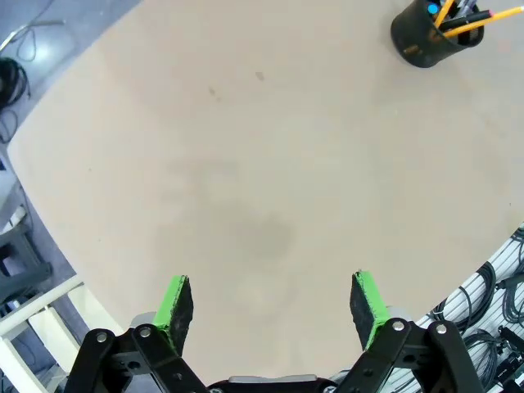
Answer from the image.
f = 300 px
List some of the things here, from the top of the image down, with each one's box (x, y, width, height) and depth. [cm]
- black pen cup: [391, 0, 93, 68], 25.8 cm
- black marker: [440, 10, 53, 21], 20.7 cm
- coiled black cable: [431, 262, 65, 72], 49.6 cm
- coiled black cable: [463, 329, 39, 62], 53.4 cm

